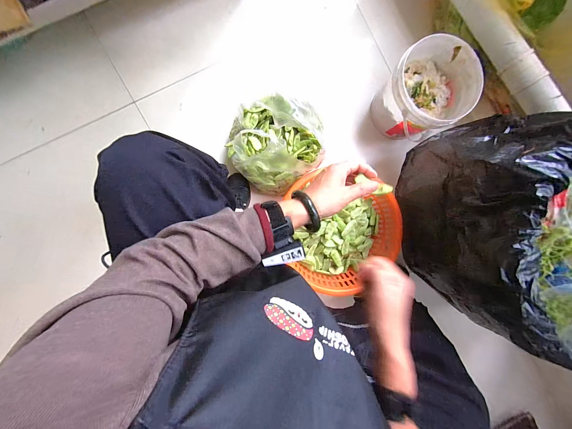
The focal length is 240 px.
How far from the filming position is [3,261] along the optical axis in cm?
77.1

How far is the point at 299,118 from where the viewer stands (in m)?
0.572

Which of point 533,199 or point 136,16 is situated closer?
point 533,199

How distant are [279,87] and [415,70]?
429mm

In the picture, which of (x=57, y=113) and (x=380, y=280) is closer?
(x=380, y=280)

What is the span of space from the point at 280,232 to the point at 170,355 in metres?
0.178

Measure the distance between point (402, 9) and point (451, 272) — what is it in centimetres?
96.0

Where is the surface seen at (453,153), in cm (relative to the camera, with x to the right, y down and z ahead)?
(38.6, -14.2, 55.9)

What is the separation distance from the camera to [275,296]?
28.7 centimetres

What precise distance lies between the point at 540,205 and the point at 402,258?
0.396m

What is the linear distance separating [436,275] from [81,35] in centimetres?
120.5

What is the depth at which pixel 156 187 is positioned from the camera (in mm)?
322

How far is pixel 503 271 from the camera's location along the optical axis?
0.411m

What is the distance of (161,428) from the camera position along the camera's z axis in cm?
14.6

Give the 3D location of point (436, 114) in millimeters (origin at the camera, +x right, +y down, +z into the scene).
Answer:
(461, -304, 741)

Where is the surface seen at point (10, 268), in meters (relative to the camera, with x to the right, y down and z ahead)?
(-0.892, 0.174, 0.786)

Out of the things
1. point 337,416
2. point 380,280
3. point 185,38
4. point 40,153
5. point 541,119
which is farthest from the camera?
point 185,38

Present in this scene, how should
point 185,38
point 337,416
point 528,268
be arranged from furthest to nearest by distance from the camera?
point 185,38, point 528,268, point 337,416

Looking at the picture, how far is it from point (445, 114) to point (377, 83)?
243 mm

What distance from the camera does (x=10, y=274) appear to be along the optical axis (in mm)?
792

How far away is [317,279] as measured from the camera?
0.720 metres

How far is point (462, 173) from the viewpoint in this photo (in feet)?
1.746

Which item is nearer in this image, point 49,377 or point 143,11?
point 49,377
